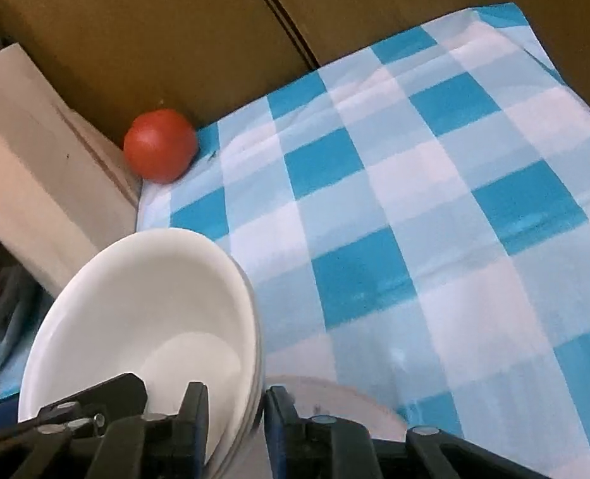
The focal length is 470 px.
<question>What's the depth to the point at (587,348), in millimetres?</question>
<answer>190mm</answer>
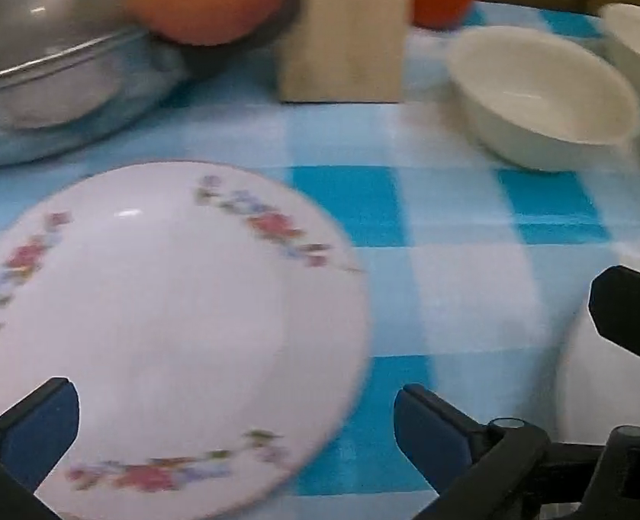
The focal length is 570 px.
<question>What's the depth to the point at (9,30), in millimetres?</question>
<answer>223mm</answer>
